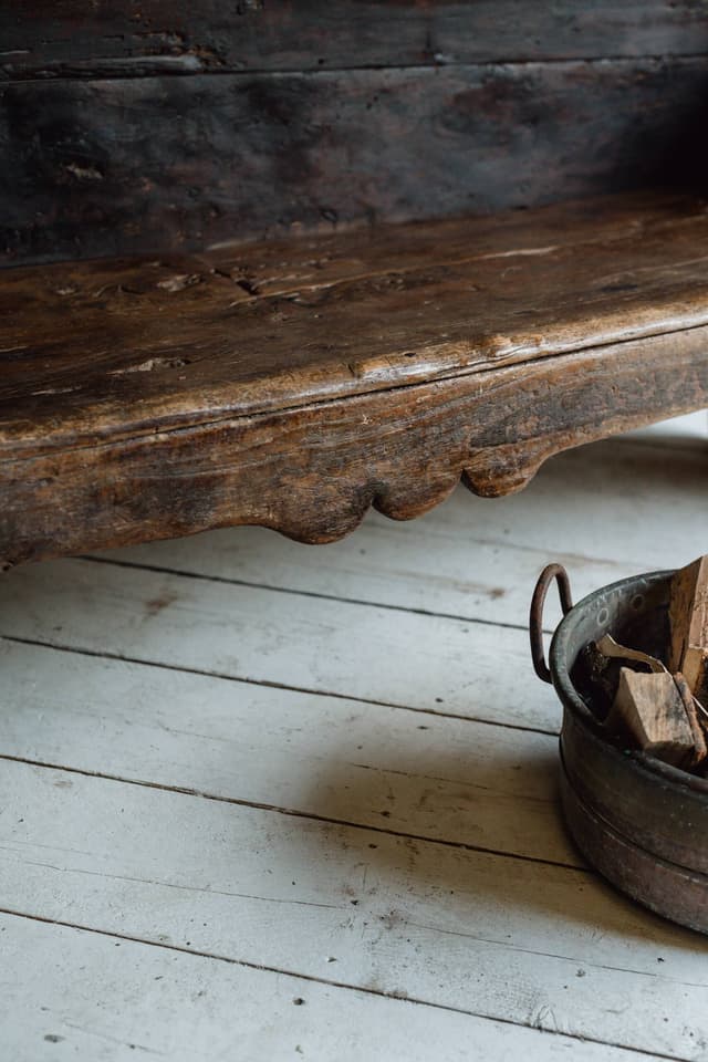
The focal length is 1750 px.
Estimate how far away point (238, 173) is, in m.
2.374
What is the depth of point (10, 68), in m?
2.167
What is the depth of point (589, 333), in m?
1.947
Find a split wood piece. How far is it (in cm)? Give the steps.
Pixel: (655, 715)
Edges: (624, 667), (686, 764)
Apparent size = sqrt((686 - 624)^2 + (764 - 667)^2) = 115 px
Real size: about 11.2 cm
Depth = focal length * real size / apparent size = 1750 * 11.2 / 115 = 170.4 cm
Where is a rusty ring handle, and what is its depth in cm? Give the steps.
Pixel: (539, 613)
Edges: (539, 677), (555, 564)
Apparent size = sqrt((555 - 539)^2 + (677 - 564)^2) = 114 px
Real size: about 11.8 cm
Depth = focal length * real size / apparent size = 1750 * 11.8 / 114 = 181.1 cm
